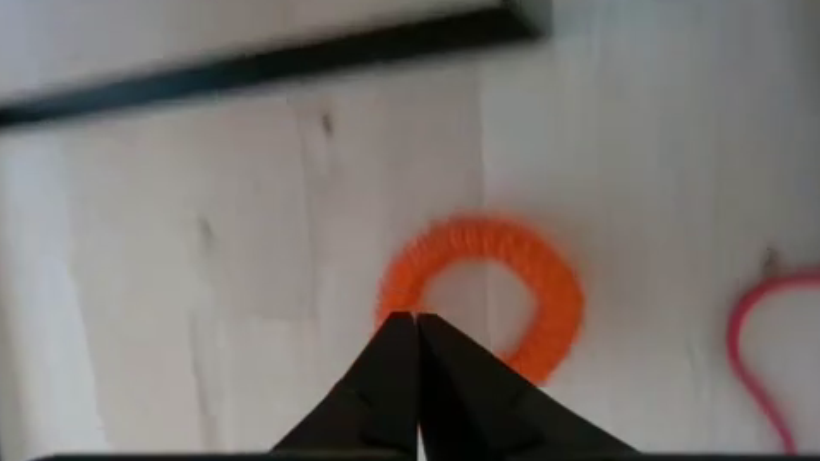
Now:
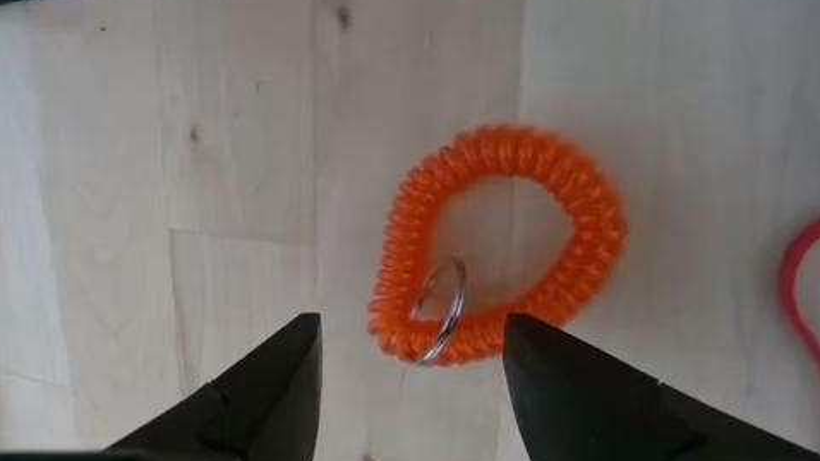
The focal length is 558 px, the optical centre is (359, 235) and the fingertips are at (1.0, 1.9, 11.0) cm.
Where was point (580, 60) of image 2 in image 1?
[531, 155]
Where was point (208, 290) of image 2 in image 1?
[225, 362]
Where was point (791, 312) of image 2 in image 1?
[740, 367]
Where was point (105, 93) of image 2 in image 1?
[126, 198]
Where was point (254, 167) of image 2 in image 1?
[259, 255]
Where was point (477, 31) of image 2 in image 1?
[441, 133]
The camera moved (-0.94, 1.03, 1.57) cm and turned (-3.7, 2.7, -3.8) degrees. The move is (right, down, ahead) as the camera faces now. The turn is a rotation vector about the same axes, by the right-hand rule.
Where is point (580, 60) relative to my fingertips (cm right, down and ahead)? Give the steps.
In image 1: (531, 155)
Lens distortion: small
Corrected for the turn = (531, 155) rotated by (3.7, -2.7, 3.8) degrees = (510, 130)
Parallax in x = 510 − 580 = -70 px
Pixels from centre = 510 − 359 = 151 px
Depth = (focal length × move right − pixels from centre × move ahead) ÷ parallax = (558 × (-0.94) − 151 × 1.57) ÷ (-70) = (-524.52 − 237.07) ÷ (-70) = -761.59 ÷ (-70) = 10.9 cm
Right of the camera = (x − centre x) × depth ÷ focal length = (580 − 359) × 10.9 ÷ 558 = 4.3 cm
Down from the camera = (y − centre y) × depth ÷ focal length = (60 − 235) × 10.9 ÷ 558 = -3.4 cm
From the fingertips = (right, down, depth) − fingertips = (4.3, -3.4, 10.9) − (1.0, 1.9, 11.0) = (3.3, -5.3, -0.1) cm
Between the fingers? no
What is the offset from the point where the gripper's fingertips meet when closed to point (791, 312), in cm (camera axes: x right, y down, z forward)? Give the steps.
In image 1: (740, 367)
Lens distortion: small
Corrected for the turn = (740, 367) rotated by (3.7, -2.7, 3.8) degrees = (690, 349)
Parallax in x = 690 − 791 = -101 px
Pixels from centre = 690 − 359 = 331 px
Depth = (focal length × move right − pixels from centre × move ahead) ÷ parallax = (558 × (-0.94) − 331 × 1.57) ÷ (-101) = (-524.52 − 519.67) ÷ (-101) = -1044.19 ÷ (-101) = 10.3 cm
Right of the camera = (x − centre x) × depth ÷ focal length = (791 − 359) × 10.3 ÷ 558 = 8.0 cm
Down from the camera = (y − centre y) × depth ÷ focal length = (312 − 235) × 10.3 ÷ 558 = 1.4 cm
From the fingertips = (right, down, depth) − fingertips = (8.0, 1.4, 10.3) − (1.0, 1.9, 11.0) = (7.0, -0.5, -0.7) cm
Between the fingers? no
